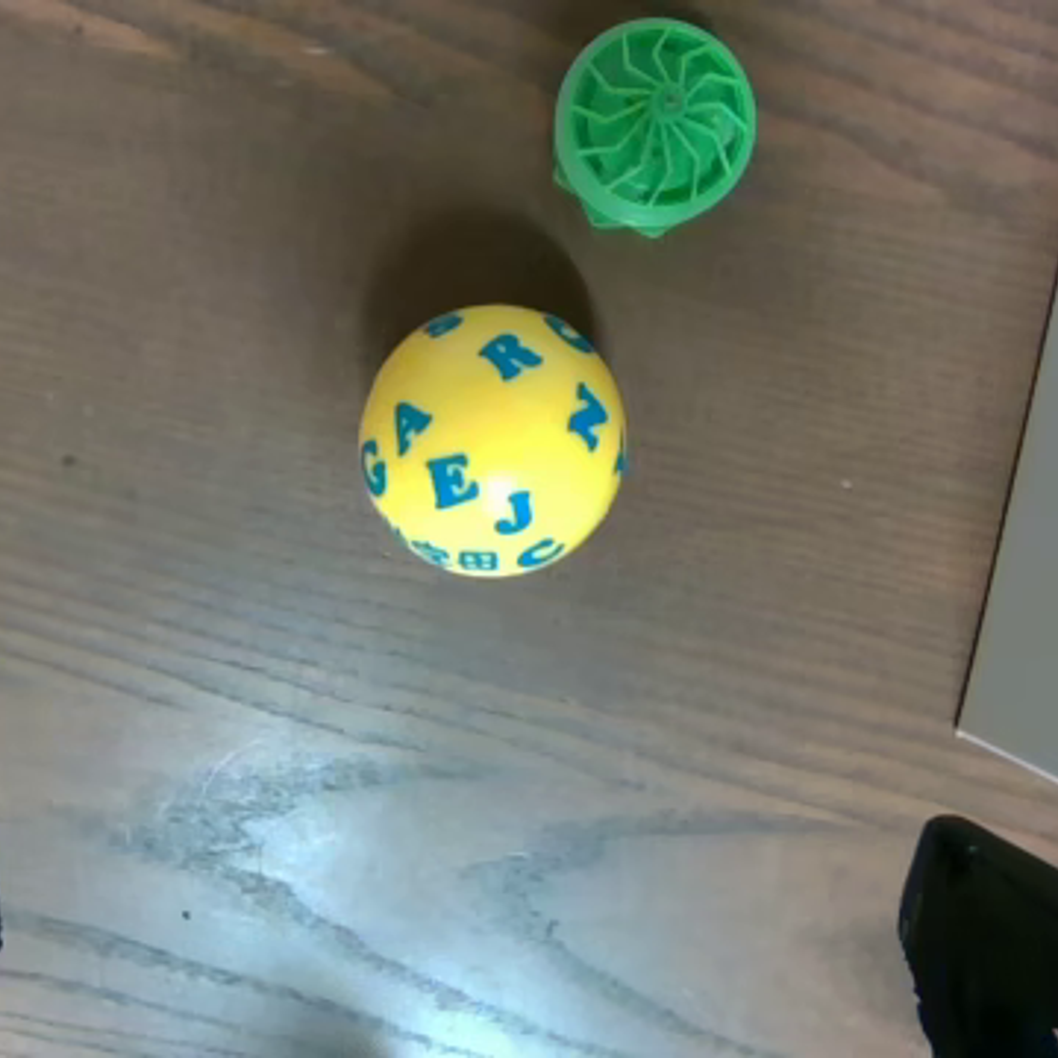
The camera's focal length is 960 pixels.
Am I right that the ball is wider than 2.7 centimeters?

yes

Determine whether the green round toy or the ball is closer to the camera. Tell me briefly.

The ball is nearer.

